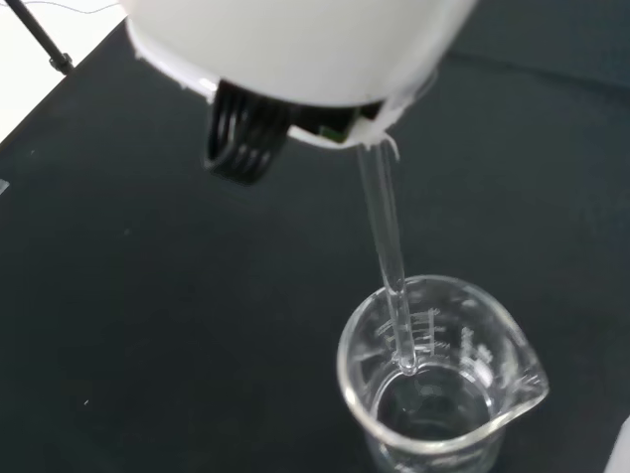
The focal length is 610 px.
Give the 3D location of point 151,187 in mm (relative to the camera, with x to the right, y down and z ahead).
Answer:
(-115, -35, 428)

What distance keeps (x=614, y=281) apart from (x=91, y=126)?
379mm

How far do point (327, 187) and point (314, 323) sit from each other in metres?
0.098

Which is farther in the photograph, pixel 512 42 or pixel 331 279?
pixel 512 42

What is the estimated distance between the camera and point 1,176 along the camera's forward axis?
1.510 ft

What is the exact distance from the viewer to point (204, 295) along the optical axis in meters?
0.371

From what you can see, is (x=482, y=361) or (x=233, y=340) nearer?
(x=482, y=361)

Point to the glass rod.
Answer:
[387, 257]

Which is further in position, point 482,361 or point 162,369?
point 162,369

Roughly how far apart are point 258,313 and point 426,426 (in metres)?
0.115

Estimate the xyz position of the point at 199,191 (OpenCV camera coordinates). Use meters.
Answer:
(-0.079, -0.031, 0.417)

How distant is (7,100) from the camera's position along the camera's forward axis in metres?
1.646

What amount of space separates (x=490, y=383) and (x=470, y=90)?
22.5 cm

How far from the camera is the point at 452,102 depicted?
0.421 meters

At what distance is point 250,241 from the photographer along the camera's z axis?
38.6 cm

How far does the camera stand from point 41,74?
66.20 inches

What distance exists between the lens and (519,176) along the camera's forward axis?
37.8cm

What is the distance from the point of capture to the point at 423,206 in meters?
0.378
